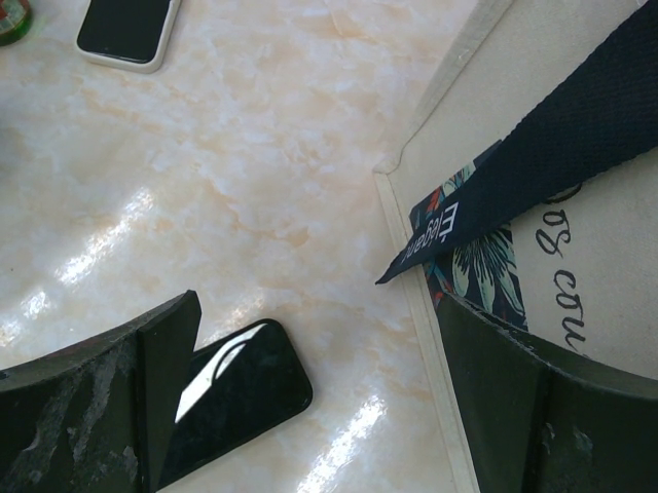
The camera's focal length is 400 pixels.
Of the cased phone at <125, 26> and the black phone at <231, 395>, the fingertips are closer to the black phone.
